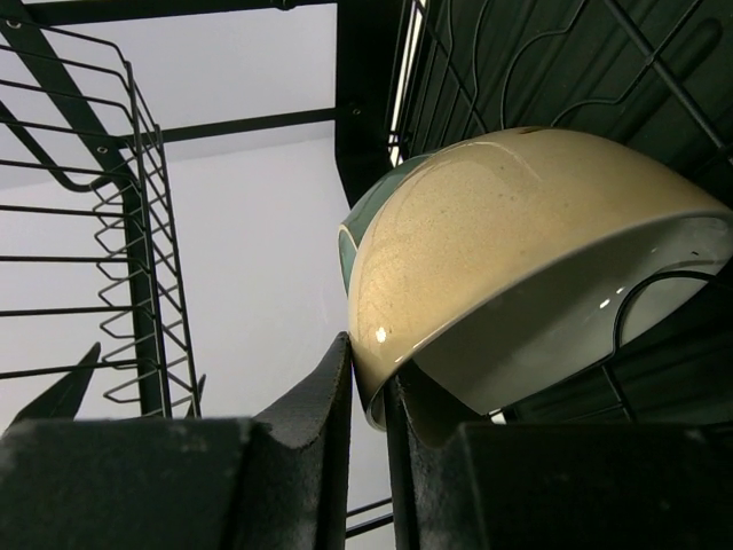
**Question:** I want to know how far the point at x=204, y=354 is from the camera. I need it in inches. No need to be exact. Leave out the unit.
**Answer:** 27

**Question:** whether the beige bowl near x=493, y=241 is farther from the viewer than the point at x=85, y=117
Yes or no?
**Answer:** No

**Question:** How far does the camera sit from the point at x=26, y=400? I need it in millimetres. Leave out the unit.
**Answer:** 609

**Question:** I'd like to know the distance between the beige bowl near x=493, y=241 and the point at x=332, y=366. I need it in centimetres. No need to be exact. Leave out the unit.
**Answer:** 5

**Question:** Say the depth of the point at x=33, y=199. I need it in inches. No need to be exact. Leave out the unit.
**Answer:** 29

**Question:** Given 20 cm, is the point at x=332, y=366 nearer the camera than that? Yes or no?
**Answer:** Yes

